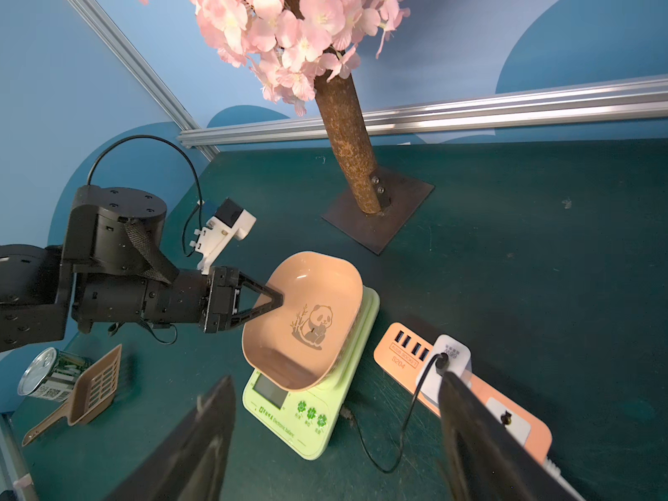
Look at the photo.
Check the distance from my fingertips to the white charger at (460, 362). Measure in inches.
Answer: 7.2 in
